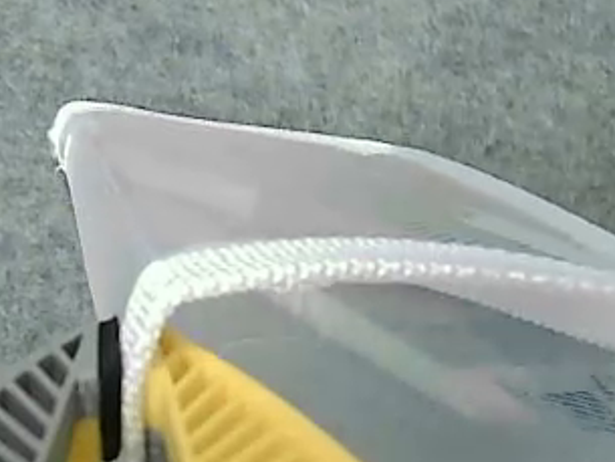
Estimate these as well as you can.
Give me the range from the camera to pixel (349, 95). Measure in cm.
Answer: 34.3 centimeters
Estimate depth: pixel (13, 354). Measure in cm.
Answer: 29.4 centimeters
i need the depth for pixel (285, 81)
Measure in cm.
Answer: 33.6 centimeters
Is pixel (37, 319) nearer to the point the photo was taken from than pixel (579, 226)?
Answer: Yes
